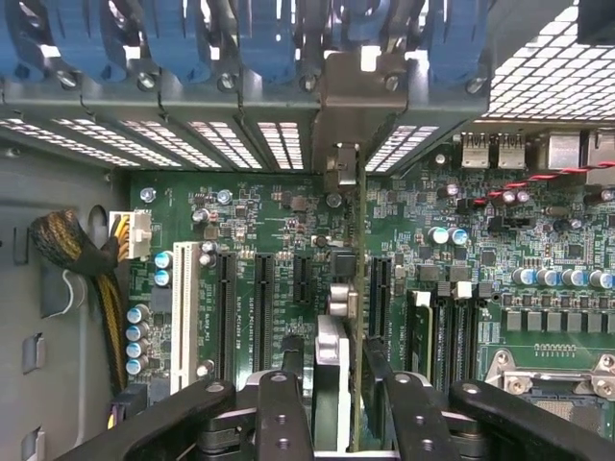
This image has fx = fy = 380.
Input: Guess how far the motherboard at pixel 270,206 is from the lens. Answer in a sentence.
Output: The motherboard at pixel 270,206 sits 20.3 centimetres from the camera.
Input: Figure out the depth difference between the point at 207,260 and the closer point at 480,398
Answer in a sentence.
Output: Relative to the camera, the point at 207,260 is deeper than the point at 480,398 by 9.6 centimetres.
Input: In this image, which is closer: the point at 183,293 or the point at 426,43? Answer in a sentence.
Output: Of the point at 426,43 and the point at 183,293, the one nearer the lens is the point at 426,43.
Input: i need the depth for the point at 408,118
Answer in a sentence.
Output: The camera depth at the point at 408,118 is 10.1 centimetres.
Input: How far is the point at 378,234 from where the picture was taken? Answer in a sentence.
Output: By my estimate, the point at 378,234 is 20.1 centimetres from the camera.
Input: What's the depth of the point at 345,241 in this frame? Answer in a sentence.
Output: The point at 345,241 has a depth from the camera of 19.2 centimetres.
